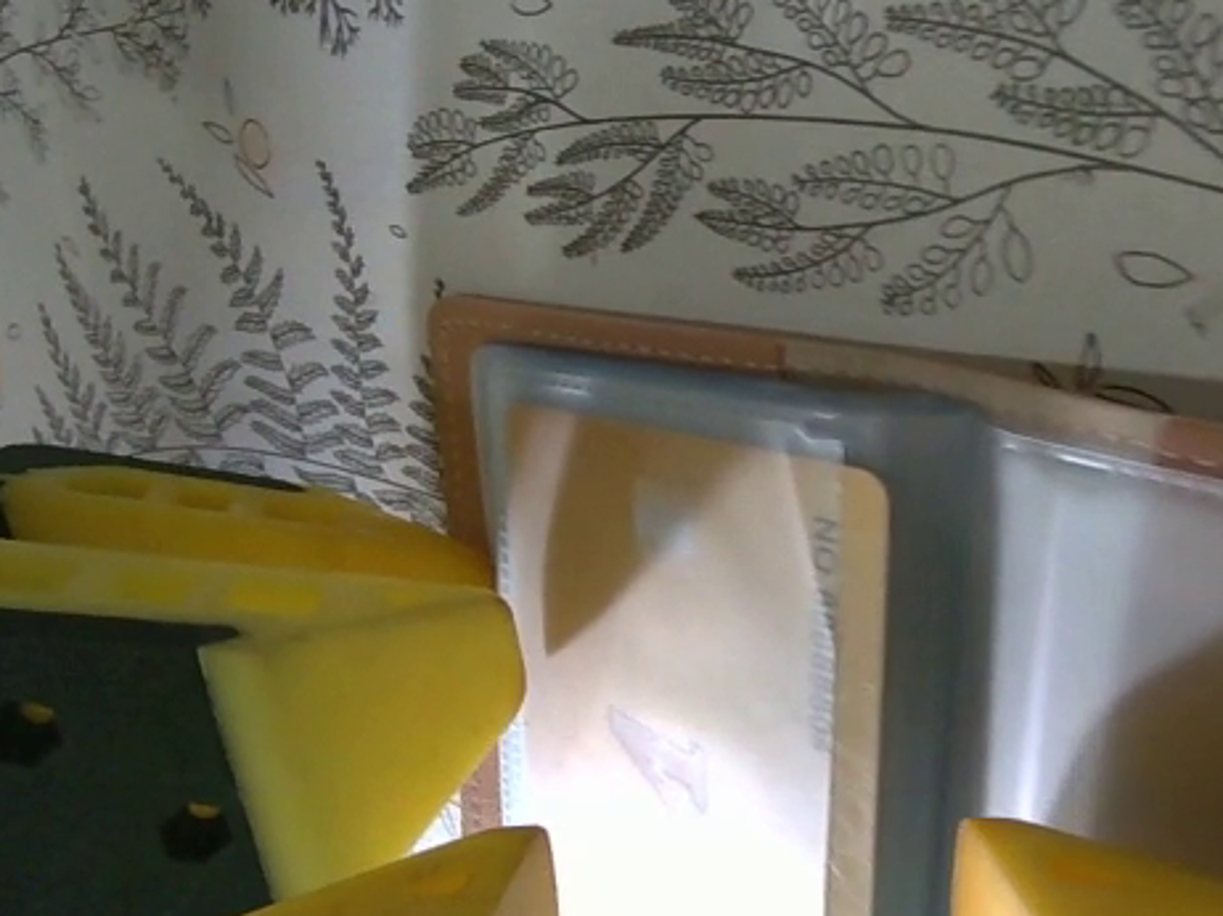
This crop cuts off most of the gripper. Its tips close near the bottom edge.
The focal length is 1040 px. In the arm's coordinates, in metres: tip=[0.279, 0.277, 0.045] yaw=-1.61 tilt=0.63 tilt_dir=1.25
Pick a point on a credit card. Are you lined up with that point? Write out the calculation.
Credit card: pixel (686, 641)
Where the gripper would land if it went straight down: (856, 777)
Error right in the image ≈ -0.022 m
Error up in the image ≈ 0.010 m
Image right, in the arm's axes = (cos(yaw), sin(yaw)) = (cos(-1.61), sin(-1.61)) = (-0.039, -0.999)
Image up, in the arm's axes = (-sin(yaw), cos(yaw)) = (0.999, -0.039)
Move = error right × image right + error up × image up = -0.022 × (-0.039, -0.999) + 0.010 × (0.999, -0.039) = (0.011, 0.022) m
New position = tip + move = (0.279, 0.277) + (0.011, 0.022) = (0.290, 0.299) m
Length of the move = √(0.011² + 0.022²) = 0.025 m
Lined up (within 0.02 m)? 0.025 ≥ 0.02, so no
